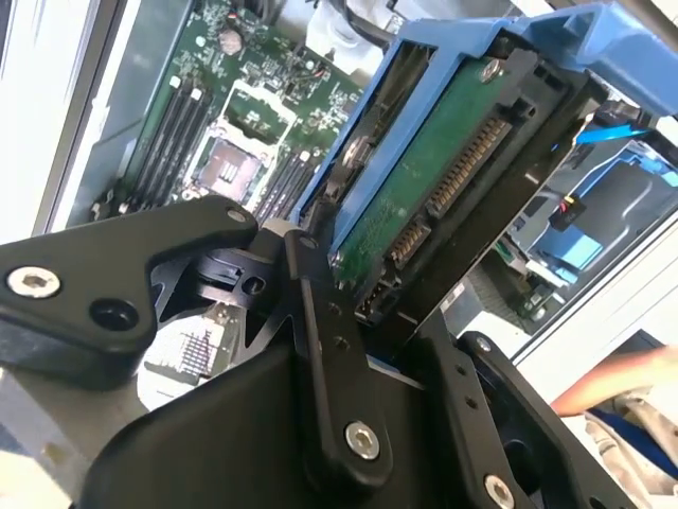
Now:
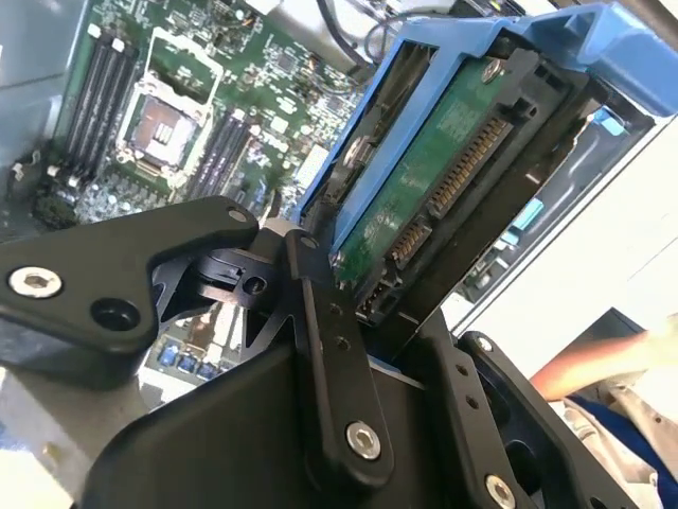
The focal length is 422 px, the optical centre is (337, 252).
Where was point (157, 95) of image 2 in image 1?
[226, 138]
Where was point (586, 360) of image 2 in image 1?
[606, 374]
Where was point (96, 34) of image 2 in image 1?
[176, 85]
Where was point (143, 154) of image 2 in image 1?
[208, 191]
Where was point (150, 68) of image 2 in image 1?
[224, 114]
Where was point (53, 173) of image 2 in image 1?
[123, 210]
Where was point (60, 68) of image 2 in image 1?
[139, 115]
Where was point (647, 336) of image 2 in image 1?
[666, 350]
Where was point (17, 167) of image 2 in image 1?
[96, 207]
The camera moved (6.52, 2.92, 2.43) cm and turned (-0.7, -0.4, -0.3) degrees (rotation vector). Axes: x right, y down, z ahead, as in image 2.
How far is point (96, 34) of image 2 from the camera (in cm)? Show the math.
Match in image 1: (176, 85)
Lens distortion: small
Corrected for the turn = (176, 85) rotated by (0.7, 0.4, 0.3) degrees = (179, 79)
Shift in x = 179 - 96 = 83 px
Pixels from centre = 179 - 337 = -158 px
Depth = (focal length × move right - pixels from centre × move ahead) / shift = (422 × 6.52 - (-158) × 2.43) / 83 = (2751.44 - (-383.94)) / 83 = 3135.38 / 83 = 37.8 cm
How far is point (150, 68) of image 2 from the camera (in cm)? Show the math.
Match in image 1: (224, 114)
Lens distortion: small
Corrected for the turn = (224, 114) rotated by (0.7, 0.4, 0.3) degrees = (227, 108)
Shift in x = 227 - 150 = 77 px
Pixels from centre = 227 - 337 = -110 px
Depth = (focal length × move right - pixels from centre × move ahead) / shift = (422 × 6.52 - (-110) × 2.43) / 77 = (2751.44 - (-267.3)) / 77 = 3018.74 / 77 = 39.2 cm
